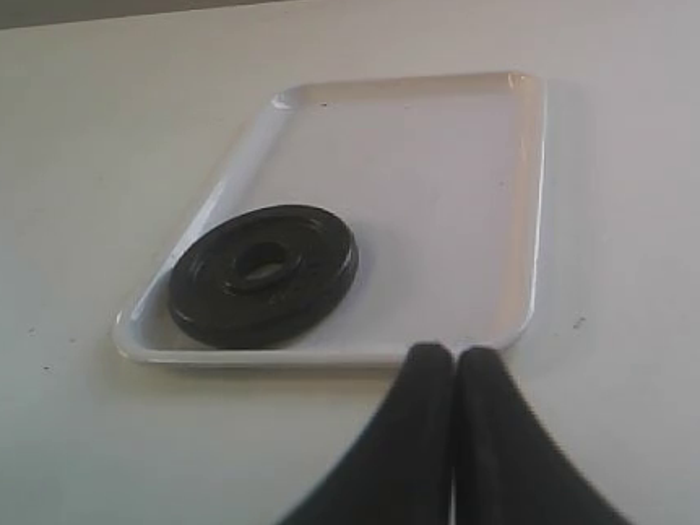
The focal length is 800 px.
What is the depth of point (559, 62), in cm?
55.2
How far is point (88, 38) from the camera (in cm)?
73.9
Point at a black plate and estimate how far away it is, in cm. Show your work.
Location: (309, 260)
Endpoints: (169, 310), (356, 247)
Size in the image = sqrt((356 - 169)^2 + (310 - 247)^2) = 197 px
Actual size: about 9.4 cm
Distance from the camera = focal length * actual size / size in the image = 800 * 9.4 / 197 = 38.2 cm
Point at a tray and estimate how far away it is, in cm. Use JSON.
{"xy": [424, 155], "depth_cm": 48.3}
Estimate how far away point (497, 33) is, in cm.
60.9
